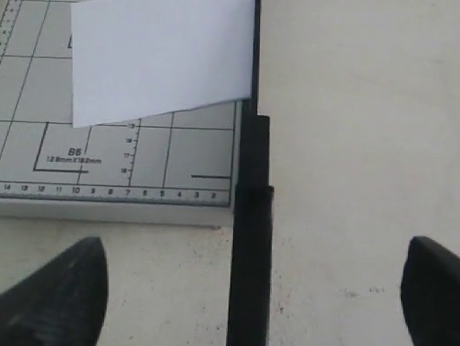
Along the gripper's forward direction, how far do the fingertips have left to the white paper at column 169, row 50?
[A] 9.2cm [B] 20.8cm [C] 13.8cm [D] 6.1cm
[B]
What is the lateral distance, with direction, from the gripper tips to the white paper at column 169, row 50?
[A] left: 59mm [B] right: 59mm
[A]
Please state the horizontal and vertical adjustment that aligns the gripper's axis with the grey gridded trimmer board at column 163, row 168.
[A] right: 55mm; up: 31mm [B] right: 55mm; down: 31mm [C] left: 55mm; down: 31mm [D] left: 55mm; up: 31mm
[C]
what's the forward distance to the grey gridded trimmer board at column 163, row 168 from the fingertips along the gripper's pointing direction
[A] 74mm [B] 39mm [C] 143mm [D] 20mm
[C]
